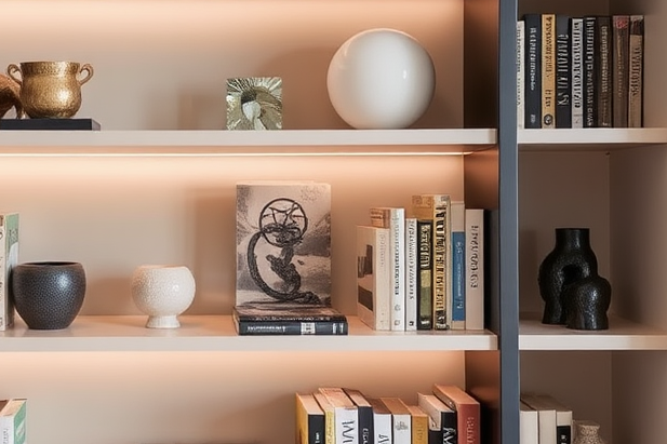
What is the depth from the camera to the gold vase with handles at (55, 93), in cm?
193.8
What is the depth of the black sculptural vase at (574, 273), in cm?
196.2
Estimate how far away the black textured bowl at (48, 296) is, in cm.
191.2
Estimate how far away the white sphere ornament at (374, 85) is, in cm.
193.6
